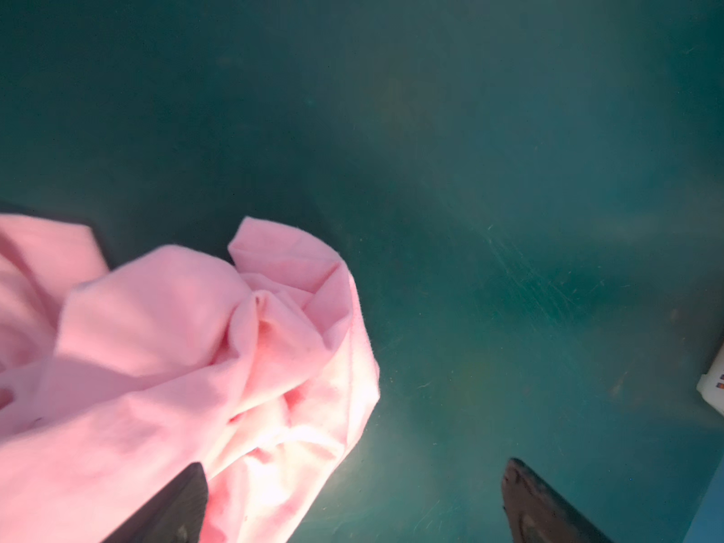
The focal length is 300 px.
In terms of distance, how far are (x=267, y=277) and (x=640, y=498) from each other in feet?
1.77

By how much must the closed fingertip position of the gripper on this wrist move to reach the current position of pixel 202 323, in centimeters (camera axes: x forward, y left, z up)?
(2.9, 6.2, 3.2)

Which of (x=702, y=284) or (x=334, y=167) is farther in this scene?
(x=702, y=284)

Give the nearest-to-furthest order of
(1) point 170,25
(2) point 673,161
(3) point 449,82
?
(1) point 170,25 < (3) point 449,82 < (2) point 673,161

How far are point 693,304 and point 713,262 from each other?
0.169 ft

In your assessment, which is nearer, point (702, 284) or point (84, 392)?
point (84, 392)

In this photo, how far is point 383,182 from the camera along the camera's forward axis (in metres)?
0.20

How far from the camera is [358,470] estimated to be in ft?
0.74

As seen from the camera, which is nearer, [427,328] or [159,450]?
[159,450]

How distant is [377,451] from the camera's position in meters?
0.23

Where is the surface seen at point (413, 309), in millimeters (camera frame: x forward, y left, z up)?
(221, -37, -26)

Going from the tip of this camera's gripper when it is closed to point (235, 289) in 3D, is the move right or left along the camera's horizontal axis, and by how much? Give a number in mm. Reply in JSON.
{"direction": "left", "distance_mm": 52}

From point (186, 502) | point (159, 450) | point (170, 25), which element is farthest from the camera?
point (170, 25)

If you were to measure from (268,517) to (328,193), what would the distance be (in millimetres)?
173

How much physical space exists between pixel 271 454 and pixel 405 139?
0.620ft

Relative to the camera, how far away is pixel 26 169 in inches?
5.31

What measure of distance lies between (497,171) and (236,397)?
0.22 meters

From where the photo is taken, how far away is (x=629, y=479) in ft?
1.22

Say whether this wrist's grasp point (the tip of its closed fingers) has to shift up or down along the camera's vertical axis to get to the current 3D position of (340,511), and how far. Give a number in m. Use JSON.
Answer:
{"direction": "down", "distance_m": 0.117}

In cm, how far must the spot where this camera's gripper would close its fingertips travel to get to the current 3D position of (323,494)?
16.2

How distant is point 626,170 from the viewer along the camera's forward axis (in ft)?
0.92

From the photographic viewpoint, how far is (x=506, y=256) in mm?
244

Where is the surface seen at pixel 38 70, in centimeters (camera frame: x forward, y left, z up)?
(13.1, 14.1, 8.2)

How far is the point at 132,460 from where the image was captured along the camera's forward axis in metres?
0.11

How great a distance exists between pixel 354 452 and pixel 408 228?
0.515 ft

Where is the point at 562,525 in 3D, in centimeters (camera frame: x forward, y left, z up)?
(6.6, -4.4, -5.2)

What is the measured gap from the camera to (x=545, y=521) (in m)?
0.07
